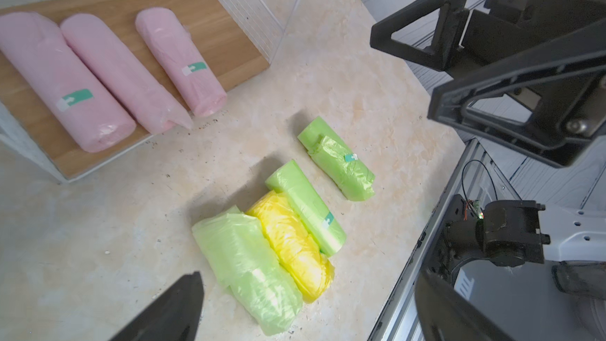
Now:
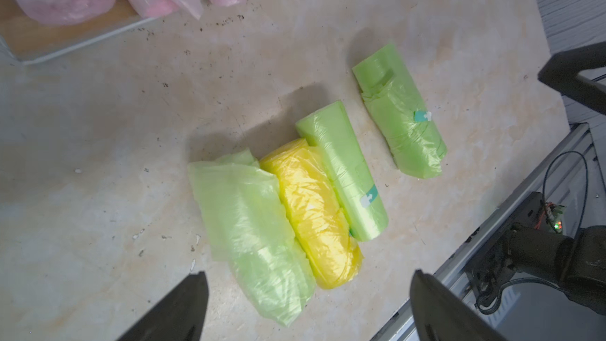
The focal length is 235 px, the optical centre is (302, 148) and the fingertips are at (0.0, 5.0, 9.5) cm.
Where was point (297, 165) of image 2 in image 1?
[271, 208]
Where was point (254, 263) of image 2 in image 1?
[253, 284]
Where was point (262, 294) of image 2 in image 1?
[263, 308]
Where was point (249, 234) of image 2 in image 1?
[246, 258]
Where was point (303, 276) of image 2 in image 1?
[291, 289]
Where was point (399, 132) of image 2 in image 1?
[339, 172]
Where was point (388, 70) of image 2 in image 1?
[320, 132]
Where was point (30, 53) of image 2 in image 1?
[75, 173]
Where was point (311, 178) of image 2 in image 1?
[282, 215]
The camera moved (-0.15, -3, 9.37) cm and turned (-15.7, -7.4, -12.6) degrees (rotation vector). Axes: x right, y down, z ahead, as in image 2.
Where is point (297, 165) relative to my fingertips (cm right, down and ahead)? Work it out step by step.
In image 1: (271, 208)
Lens distortion: small, but non-square pixels can throw off triangulation
Depth ≈ 19.6 cm
Right of the camera = (x - centre x) * depth / focal length = (297 - 302) * 19.6 / 235 = -0.4 cm
Down from the camera = (y - centre y) * depth / focal length = (165 - 148) * 19.6 / 235 = 1.4 cm
From the fingertips = (right, down, depth) - fingertips = (-0.4, 1.4, 19.6) - (0.0, 5.0, 9.5) = (-0.4, -3.6, 10.1) cm
Would closing now pinch that exact spot? no
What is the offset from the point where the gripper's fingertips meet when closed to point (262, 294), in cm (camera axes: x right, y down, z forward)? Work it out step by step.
In image 1: (263, 308)
Lens distortion: small
Corrected for the turn = (263, 308) rotated by (15.7, 7.4, 12.6) degrees = (274, 218)
Disparity in y = 218 - 294 = -76 px
Pixels from centre = 218 - 148 = 70 px
Depth = (focal length * move down - pixels from centre * move ahead) / disparity = (235 * (-3) - 70 * 9.37) / (-76) = (-705 - 655.9) / (-76) = -1360.9 / (-76) = 17.9 cm
Right of the camera ≈ -3.0 cm
Down from the camera ≈ 10.4 cm
From the fingertips = (right, down, depth) - fingertips = (-3.0, 10.4, 17.9) - (0.0, 5.0, 9.5) = (-3.0, 5.4, 8.4) cm
Would closing now pinch that exact spot? no
